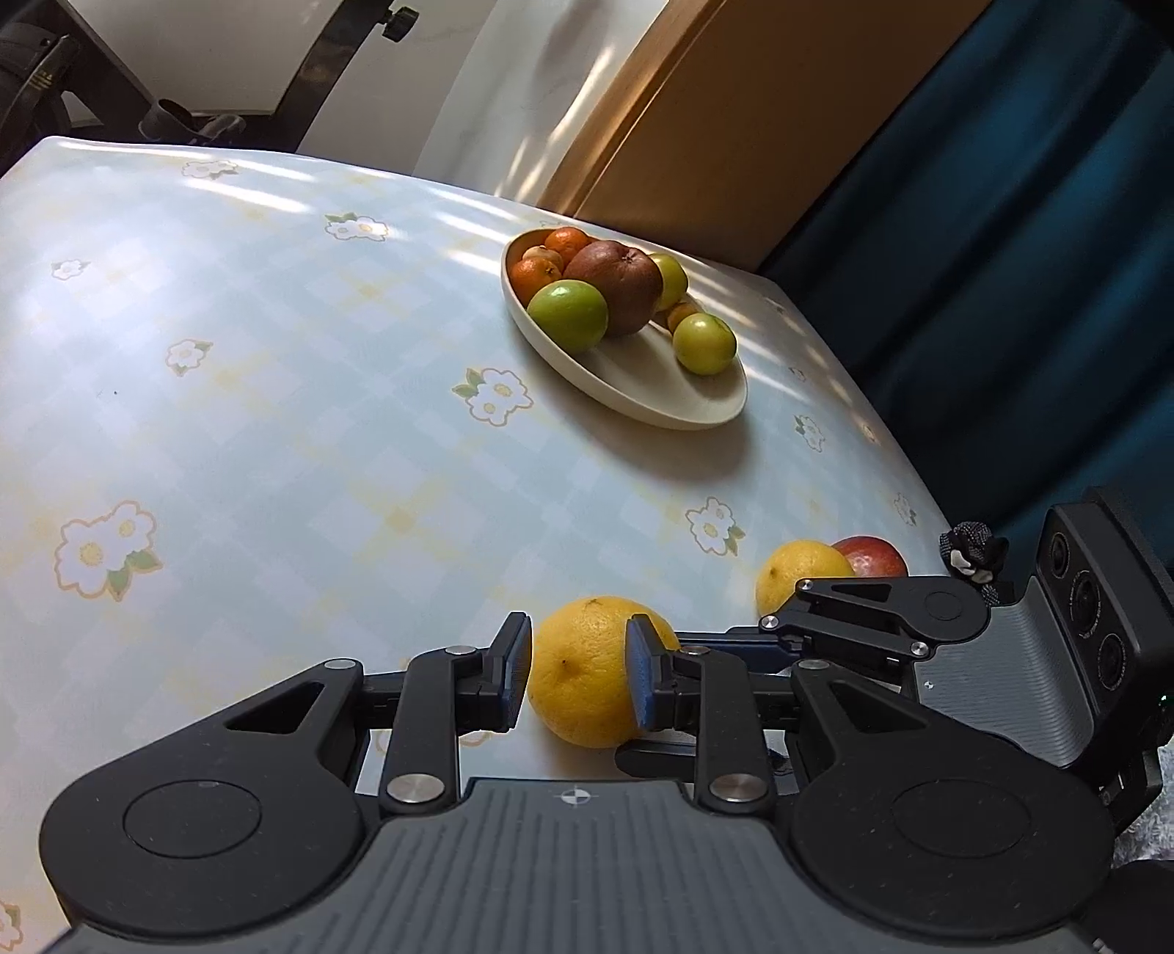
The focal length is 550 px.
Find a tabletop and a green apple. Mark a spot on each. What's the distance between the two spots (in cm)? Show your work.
Tabletop: pixel (293, 410), depth: about 22.0 cm
Green apple: pixel (569, 315), depth: about 30.2 cm
Offset across the image: about 13.8 cm
Depth offset = 30.2 - 22.0 = 8.2 cm
Distance = sqrt(offset across the image^2 + depth offset^2) = sqrt(13.8^2 + 8.2^2) = 16.1 cm
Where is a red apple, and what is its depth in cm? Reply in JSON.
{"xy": [869, 557], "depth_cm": 30.3}
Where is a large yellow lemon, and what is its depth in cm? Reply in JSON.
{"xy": [587, 672], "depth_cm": 16.1}
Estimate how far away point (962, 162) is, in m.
0.49
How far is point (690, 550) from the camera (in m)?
0.30
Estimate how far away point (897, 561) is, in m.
0.30
